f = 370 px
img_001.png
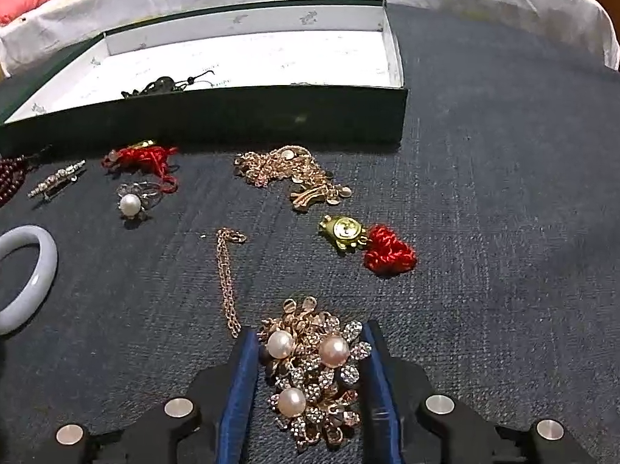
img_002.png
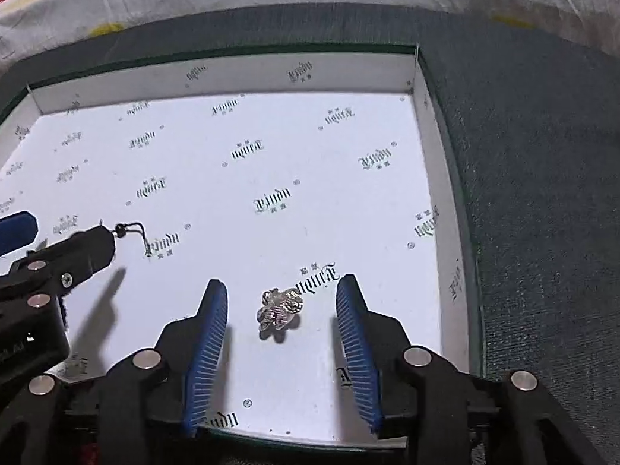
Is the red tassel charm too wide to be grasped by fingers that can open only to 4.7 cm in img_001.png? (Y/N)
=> N
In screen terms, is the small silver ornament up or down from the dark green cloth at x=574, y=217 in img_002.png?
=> down
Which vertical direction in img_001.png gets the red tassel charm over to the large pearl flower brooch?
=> down
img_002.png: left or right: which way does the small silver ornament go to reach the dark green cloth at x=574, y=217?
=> right
